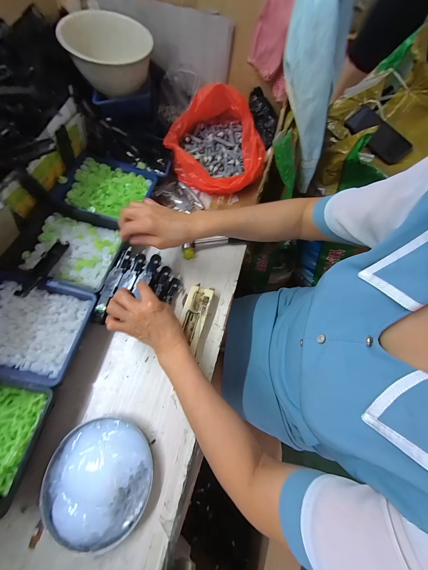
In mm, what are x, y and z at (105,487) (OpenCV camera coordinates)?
(-147, 274, 286)

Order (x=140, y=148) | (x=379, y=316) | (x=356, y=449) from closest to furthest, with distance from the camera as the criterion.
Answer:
(x=356, y=449)
(x=379, y=316)
(x=140, y=148)

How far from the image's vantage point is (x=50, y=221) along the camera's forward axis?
39.6 cm

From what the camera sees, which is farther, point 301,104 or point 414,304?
point 301,104

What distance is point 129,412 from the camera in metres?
0.336

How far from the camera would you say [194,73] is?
53.7cm

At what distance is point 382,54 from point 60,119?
6.115 feet

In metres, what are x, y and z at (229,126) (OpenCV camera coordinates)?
(0.040, -0.417, 0.557)

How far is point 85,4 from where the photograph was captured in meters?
0.459

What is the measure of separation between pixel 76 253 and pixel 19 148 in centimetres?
16.6

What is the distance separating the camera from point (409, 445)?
0.497ft

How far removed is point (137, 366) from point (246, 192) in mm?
454

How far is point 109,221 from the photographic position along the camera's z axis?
0.411 metres

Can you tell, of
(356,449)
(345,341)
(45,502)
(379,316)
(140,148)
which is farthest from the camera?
(140,148)

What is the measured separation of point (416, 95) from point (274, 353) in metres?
0.742

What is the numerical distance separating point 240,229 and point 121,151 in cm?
39.1

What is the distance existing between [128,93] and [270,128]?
0.329 meters

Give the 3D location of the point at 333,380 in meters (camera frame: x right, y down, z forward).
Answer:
(0.134, 0.107, 0.237)

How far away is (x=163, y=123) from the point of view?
543 mm

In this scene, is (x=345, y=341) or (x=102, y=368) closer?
(x=345, y=341)

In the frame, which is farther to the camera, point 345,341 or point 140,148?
point 140,148

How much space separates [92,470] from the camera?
0.295 meters

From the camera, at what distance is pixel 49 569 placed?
10.57 inches
